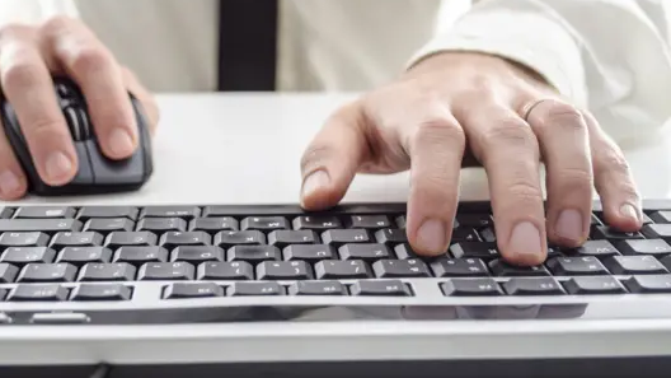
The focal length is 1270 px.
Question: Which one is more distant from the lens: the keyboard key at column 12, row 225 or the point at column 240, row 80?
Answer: The point at column 240, row 80

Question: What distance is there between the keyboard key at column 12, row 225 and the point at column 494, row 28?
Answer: 10.2 in

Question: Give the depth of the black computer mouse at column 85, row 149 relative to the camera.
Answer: 20.7 in

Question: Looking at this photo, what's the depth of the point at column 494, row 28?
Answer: 23.8 in

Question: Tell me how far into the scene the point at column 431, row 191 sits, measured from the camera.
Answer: 17.8 in

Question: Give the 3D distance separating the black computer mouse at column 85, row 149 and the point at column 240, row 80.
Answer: 10.1 in

